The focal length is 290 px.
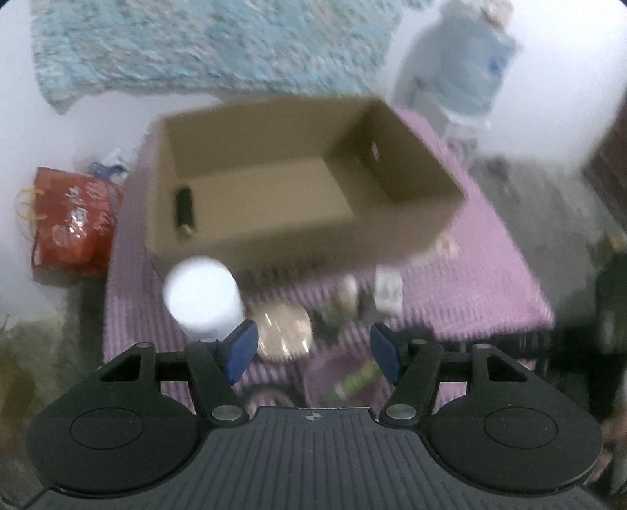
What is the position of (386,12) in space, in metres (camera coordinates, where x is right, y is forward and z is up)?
(0.241, 0.700, 0.821)

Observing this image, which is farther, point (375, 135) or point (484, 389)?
point (375, 135)

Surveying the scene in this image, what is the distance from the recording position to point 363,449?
0.049 m

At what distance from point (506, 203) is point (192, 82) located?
1.454 metres

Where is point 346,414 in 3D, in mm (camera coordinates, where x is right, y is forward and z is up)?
(7, 62, -36)

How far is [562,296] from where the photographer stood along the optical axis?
96.8 centimetres

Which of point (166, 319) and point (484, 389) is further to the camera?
point (166, 319)

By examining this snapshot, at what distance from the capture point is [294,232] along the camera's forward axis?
0.717 ft

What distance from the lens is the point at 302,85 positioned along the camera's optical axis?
2.924ft

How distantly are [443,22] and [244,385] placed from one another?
1.234 metres

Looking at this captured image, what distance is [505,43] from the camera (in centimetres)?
61.5

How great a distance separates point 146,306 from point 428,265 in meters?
0.330

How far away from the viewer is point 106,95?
2.244ft

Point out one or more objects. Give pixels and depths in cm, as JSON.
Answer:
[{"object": "pink checked tablecloth", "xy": [470, 298], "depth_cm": 32.7}, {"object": "patterned blue cloth", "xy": [204, 43], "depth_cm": 66.9}, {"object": "white-capped bottle", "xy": [202, 292], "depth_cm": 18.2}, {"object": "open cardboard box", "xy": [298, 184], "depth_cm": 39.2}, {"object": "red bag", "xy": [71, 220], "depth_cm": 52.2}, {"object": "gold lid", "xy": [284, 332], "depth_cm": 23.9}]

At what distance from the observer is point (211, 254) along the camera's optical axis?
205mm

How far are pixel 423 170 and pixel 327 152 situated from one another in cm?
15.7

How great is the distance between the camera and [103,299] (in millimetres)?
701

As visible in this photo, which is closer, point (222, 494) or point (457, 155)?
point (222, 494)
